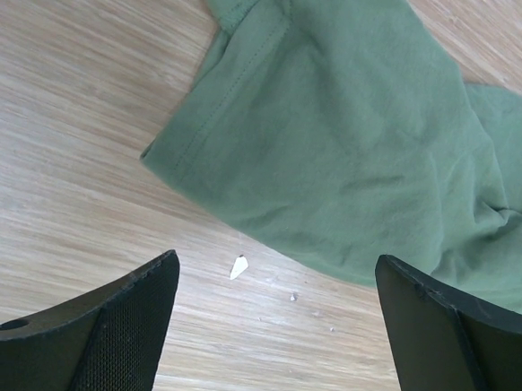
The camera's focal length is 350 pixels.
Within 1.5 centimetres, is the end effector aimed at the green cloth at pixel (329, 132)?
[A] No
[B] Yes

[A] No

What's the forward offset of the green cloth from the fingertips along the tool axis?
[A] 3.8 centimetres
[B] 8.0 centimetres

[B] 8.0 centimetres

